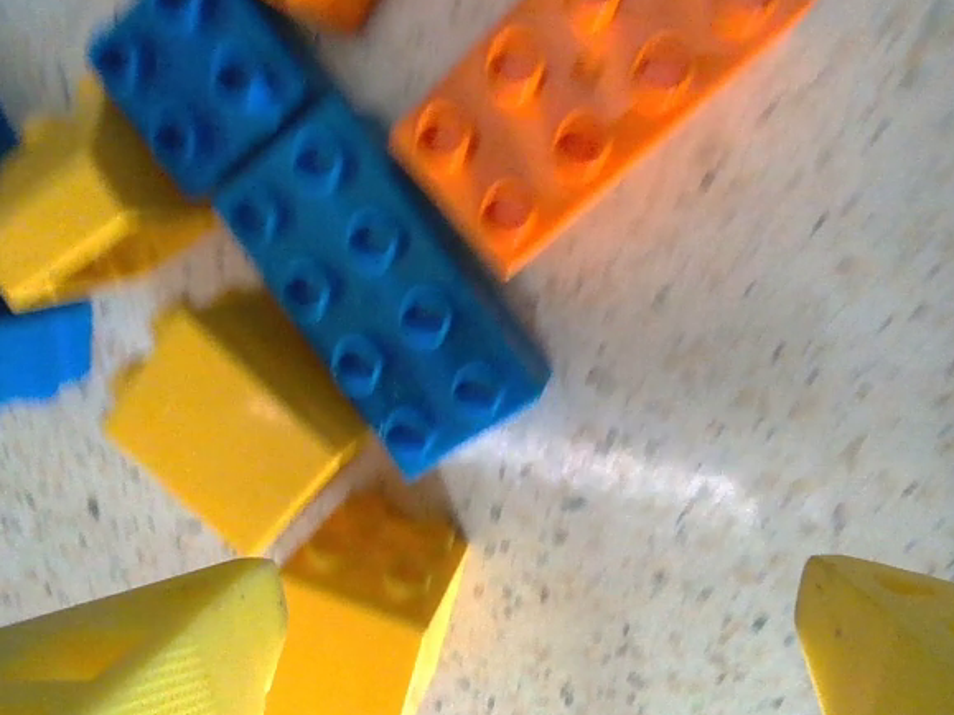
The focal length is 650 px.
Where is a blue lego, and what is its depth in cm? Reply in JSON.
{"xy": [419, 336], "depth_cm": 11.4}
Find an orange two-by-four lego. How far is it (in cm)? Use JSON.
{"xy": [623, 38], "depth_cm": 9.9}
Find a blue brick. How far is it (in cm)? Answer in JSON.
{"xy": [45, 345], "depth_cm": 13.8}
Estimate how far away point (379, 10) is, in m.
0.123
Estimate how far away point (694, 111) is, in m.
0.100
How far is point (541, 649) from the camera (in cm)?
15.2
